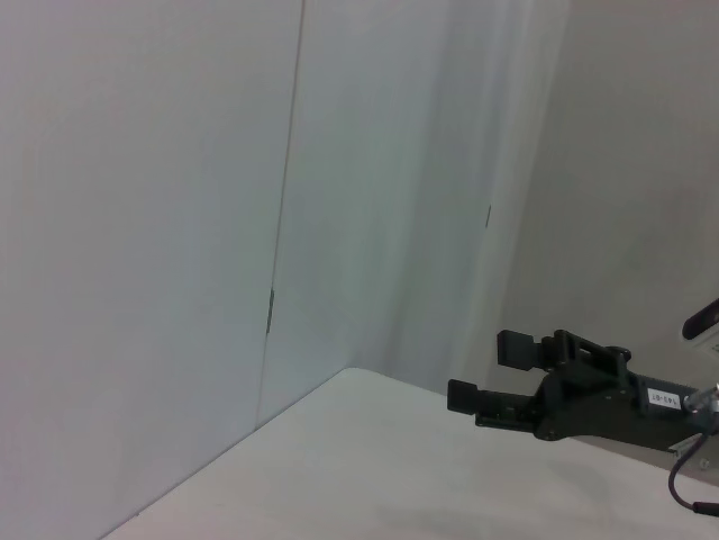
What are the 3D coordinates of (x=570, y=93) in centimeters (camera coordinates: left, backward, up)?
(-41.7, -132.2, 34.3)

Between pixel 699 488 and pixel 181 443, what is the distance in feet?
1.783

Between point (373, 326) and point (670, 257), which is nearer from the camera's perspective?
point (373, 326)

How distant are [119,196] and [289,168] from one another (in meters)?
0.181

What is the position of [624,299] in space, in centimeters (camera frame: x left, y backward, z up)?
(-57.2, -145.0, -5.6)

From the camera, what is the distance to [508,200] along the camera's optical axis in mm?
1239

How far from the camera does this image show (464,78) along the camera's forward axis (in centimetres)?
85.3

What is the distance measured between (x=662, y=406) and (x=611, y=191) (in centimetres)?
100.2

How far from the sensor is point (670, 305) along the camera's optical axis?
4.783 ft

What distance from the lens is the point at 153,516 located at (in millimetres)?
541

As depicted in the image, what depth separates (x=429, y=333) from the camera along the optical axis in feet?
3.445

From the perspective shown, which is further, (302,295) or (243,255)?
(302,295)

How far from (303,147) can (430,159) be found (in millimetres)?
299

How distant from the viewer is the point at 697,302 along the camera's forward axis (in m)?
1.456

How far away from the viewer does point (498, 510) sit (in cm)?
62.9

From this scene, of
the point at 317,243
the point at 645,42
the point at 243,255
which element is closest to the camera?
the point at 243,255

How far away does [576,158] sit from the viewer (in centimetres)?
135.2

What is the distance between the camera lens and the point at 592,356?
1.521 ft

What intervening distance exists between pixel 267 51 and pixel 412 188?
0.352 m

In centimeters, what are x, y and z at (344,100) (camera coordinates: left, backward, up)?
(0.7, -60.5, 15.2)

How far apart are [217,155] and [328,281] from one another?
0.803 feet

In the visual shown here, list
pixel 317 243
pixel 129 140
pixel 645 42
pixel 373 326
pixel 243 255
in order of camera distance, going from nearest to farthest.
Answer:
pixel 129 140 < pixel 243 255 < pixel 317 243 < pixel 373 326 < pixel 645 42

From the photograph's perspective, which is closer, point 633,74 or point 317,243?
point 317,243
